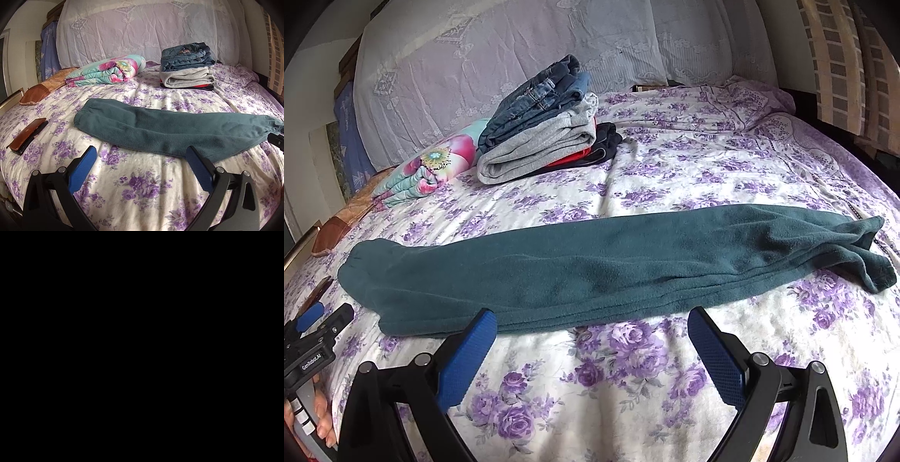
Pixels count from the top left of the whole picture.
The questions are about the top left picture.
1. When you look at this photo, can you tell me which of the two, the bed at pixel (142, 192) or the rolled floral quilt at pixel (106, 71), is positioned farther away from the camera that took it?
The rolled floral quilt.
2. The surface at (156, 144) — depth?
16.0 cm.
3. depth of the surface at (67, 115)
27.1 cm.
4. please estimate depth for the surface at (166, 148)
15.7 cm.
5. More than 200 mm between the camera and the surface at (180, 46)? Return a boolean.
True
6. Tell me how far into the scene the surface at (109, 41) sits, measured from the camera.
72.5 cm.
